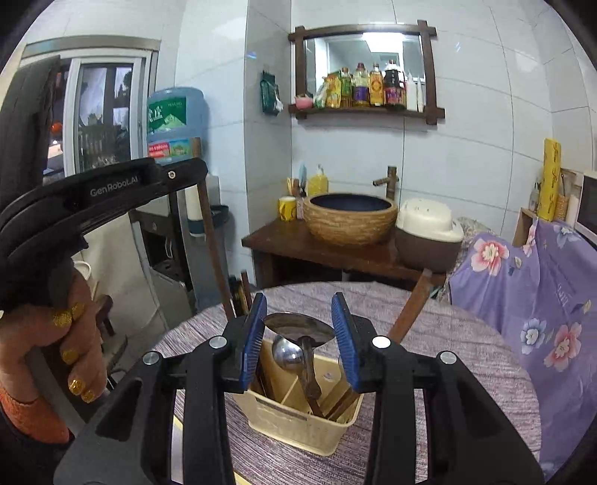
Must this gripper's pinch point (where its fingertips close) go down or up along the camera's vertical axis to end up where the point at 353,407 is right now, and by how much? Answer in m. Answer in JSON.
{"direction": "down", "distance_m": 0.122}

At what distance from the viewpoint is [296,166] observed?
1210 millimetres

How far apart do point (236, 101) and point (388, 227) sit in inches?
30.95

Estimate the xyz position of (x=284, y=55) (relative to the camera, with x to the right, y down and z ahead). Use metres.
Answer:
(-0.077, -0.983, 0.920)

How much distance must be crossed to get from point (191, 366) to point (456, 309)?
0.590m

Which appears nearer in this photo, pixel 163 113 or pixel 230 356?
pixel 230 356

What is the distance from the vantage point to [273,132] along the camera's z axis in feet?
3.301

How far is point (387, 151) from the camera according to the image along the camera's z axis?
0.982 meters

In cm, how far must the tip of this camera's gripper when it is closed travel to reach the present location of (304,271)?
105.8

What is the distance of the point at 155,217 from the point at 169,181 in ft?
2.825

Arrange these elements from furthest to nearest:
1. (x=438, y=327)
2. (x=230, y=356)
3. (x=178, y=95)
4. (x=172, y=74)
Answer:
(x=172, y=74) > (x=178, y=95) > (x=438, y=327) > (x=230, y=356)

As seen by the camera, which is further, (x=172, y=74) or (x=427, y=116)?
(x=172, y=74)

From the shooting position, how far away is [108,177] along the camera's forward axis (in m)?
0.062

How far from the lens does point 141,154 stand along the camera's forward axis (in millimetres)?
876

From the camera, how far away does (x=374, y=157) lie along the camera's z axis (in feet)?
3.353

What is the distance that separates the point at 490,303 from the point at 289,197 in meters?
1.023

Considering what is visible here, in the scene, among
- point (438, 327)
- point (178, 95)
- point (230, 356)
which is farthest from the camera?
point (178, 95)

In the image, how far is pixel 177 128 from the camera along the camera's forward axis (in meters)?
0.725

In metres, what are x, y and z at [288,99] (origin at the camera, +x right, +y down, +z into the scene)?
(-0.055, -0.750, 1.057)

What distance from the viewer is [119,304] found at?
0.830 meters

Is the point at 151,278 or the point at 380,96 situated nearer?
the point at 380,96

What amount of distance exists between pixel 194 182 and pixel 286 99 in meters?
1.134

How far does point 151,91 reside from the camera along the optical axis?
789 millimetres

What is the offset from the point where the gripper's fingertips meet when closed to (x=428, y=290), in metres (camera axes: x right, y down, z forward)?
(0.089, -0.002, 0.010)

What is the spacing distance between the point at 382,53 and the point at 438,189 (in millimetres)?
739

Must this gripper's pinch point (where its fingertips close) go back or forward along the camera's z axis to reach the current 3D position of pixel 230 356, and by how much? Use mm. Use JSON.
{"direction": "back", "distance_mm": 56}

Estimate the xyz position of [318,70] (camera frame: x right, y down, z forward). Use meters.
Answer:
(0.099, -0.897, 0.966)
